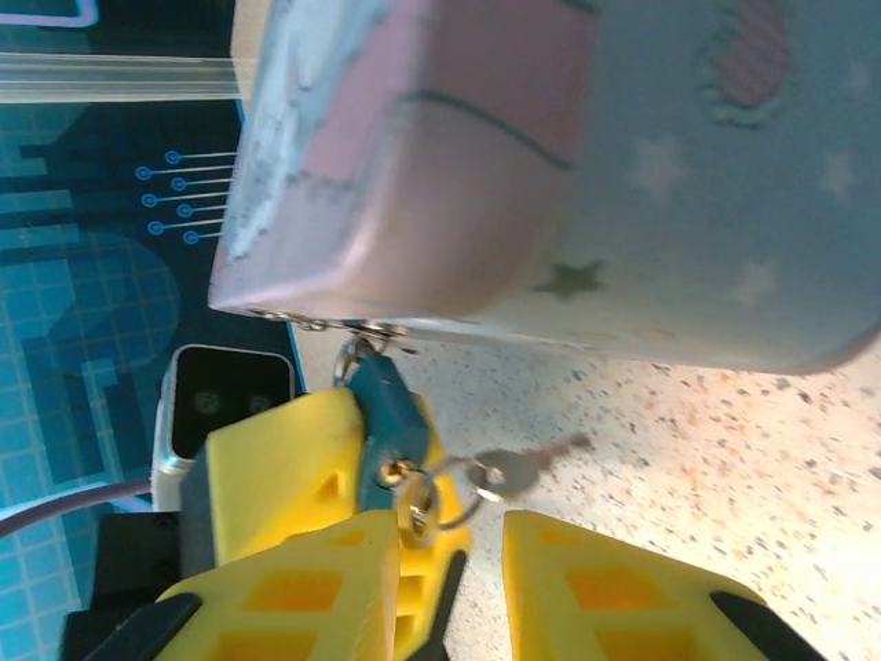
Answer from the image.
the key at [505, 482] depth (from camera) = 102 millimeters.
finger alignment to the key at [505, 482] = 11 millimeters to the right, then 2 millimeters up.
